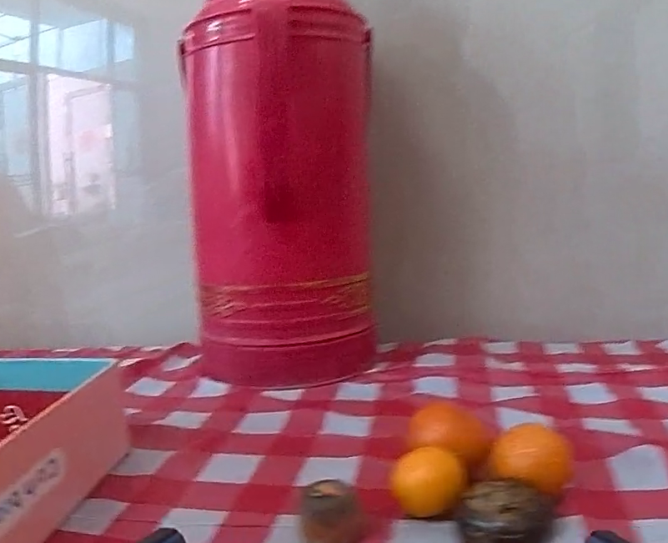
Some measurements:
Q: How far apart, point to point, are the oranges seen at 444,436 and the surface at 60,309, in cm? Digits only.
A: 51.4
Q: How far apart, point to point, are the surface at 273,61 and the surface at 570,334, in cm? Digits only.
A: 36.4
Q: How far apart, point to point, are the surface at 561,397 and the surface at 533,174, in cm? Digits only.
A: 23.4
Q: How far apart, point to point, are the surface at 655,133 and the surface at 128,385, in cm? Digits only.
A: 51.9
